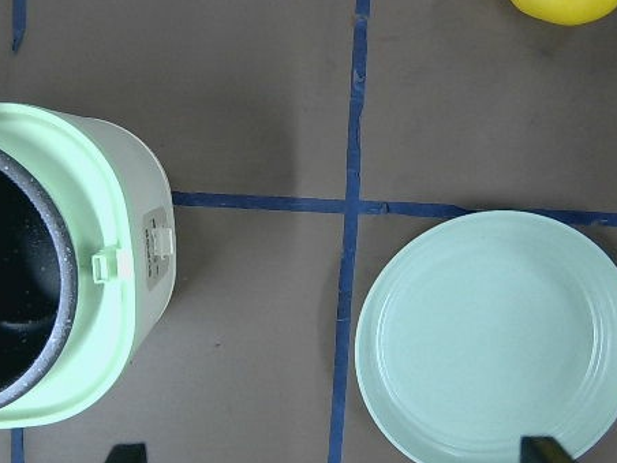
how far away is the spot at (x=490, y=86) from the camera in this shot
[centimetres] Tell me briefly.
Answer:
In camera coordinates, the spot at (x=490, y=86) has a depth of 45.3 centimetres.
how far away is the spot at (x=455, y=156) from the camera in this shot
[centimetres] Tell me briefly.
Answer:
In camera coordinates, the spot at (x=455, y=156) has a depth of 46.0 centimetres.
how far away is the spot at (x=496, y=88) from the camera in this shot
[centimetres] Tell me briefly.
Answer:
In camera coordinates, the spot at (x=496, y=88) has a depth of 45.3 centimetres.
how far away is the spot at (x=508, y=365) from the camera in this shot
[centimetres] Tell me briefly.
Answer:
In camera coordinates, the spot at (x=508, y=365) has a depth of 47.6 centimetres.
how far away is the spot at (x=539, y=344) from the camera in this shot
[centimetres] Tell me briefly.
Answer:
In camera coordinates, the spot at (x=539, y=344) has a depth of 47.5 centimetres.
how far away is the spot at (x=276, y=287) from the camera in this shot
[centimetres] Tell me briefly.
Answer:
In camera coordinates, the spot at (x=276, y=287) has a depth of 47.3 centimetres.
